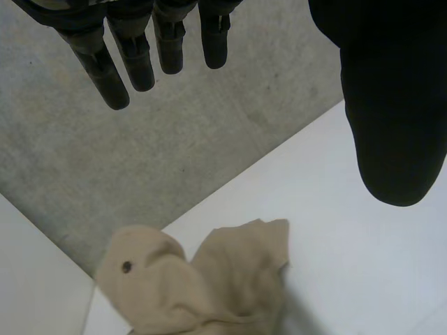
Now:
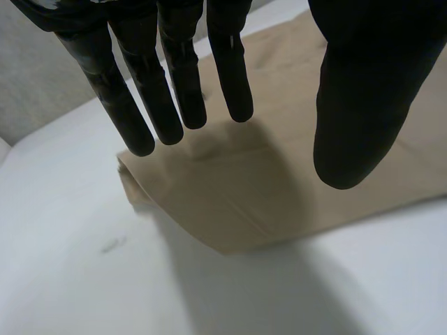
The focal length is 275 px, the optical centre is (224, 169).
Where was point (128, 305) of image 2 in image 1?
out of view
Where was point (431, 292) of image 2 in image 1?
out of view
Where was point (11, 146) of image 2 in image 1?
[93, 279]
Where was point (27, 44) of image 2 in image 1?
[113, 188]
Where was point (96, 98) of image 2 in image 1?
[171, 225]
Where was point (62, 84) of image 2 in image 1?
[141, 217]
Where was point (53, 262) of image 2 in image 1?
out of view
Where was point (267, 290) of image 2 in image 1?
out of view
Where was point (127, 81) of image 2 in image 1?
[199, 205]
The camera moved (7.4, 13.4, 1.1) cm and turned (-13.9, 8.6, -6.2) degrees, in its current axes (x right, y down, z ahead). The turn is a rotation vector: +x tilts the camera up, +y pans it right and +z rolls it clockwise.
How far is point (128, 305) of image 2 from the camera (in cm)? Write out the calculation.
In image 1: out of view, so can't triangulate
Depth by eye ≈ 19.8 cm
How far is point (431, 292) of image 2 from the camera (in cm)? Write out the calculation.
In image 1: out of view, so can't triangulate
Depth by eye ≈ 14.4 cm
